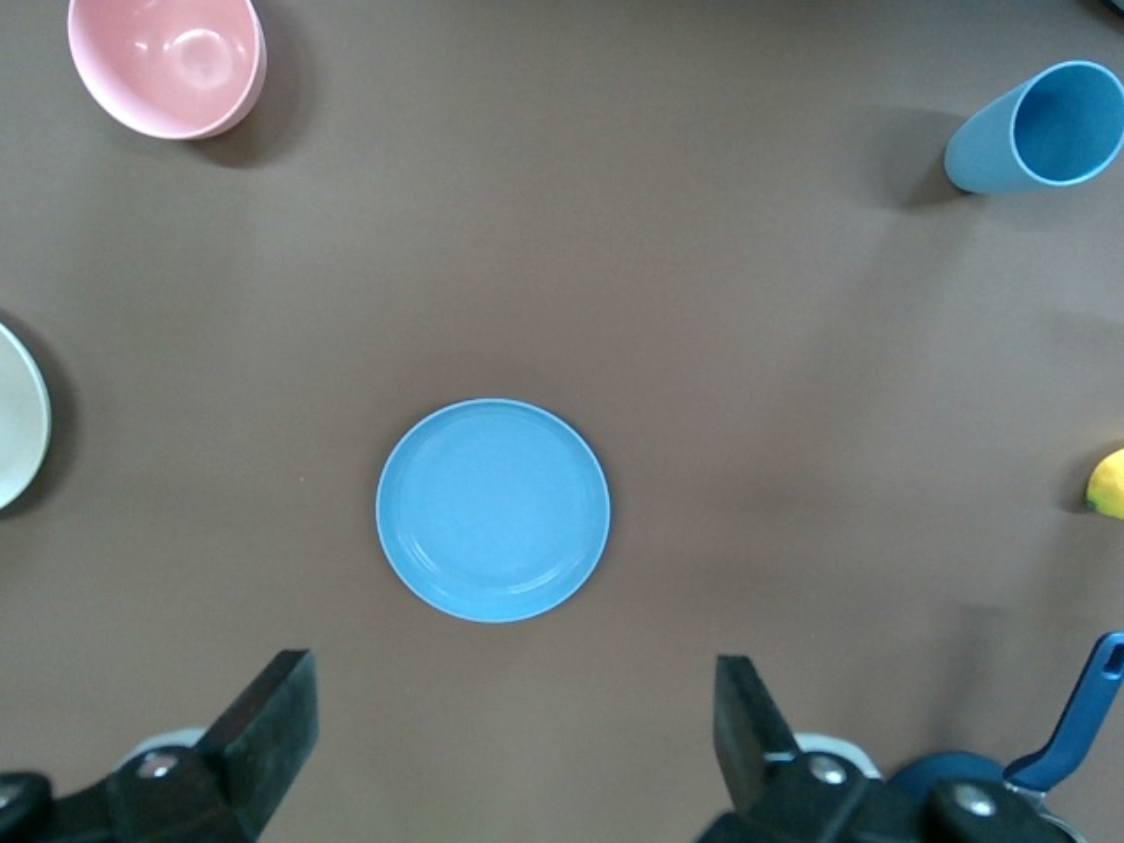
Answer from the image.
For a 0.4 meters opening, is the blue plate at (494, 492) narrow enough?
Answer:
yes
